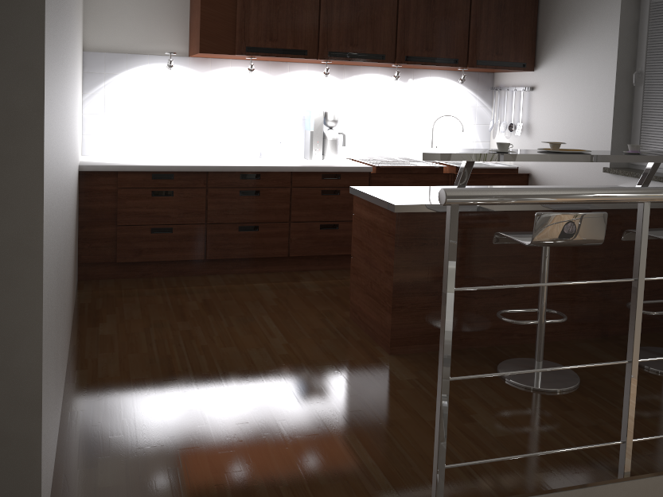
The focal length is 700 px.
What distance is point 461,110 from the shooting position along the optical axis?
610 cm

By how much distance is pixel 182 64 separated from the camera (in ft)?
17.3

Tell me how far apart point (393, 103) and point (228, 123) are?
144 centimetres

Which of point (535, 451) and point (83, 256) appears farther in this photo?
point (83, 256)

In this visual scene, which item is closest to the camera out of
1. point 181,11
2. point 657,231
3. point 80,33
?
point 657,231

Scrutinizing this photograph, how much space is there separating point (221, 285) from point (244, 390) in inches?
66.9

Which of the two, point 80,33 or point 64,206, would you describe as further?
point 80,33

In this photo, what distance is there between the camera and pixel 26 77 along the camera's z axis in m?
1.74

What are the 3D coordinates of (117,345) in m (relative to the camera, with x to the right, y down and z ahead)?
(-1.11, 0.49, 3.69)

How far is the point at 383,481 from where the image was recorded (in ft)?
8.40

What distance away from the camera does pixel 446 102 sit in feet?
19.8

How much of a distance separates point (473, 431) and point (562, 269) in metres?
1.37

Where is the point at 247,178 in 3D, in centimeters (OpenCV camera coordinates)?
(-61, -50, 501)

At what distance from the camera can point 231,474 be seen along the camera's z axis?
2.56 metres

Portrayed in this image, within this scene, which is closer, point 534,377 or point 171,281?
point 534,377

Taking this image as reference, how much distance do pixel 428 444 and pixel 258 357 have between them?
1100mm

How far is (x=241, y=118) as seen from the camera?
5511 millimetres

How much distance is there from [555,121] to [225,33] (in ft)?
8.57

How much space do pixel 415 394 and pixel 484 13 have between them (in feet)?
10.8

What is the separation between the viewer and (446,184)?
5.52m

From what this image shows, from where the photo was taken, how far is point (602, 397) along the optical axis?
3331mm

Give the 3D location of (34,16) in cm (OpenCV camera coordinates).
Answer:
(-76, -59, 171)

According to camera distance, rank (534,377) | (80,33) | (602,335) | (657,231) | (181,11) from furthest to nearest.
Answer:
(181,11)
(80,33)
(602,335)
(657,231)
(534,377)
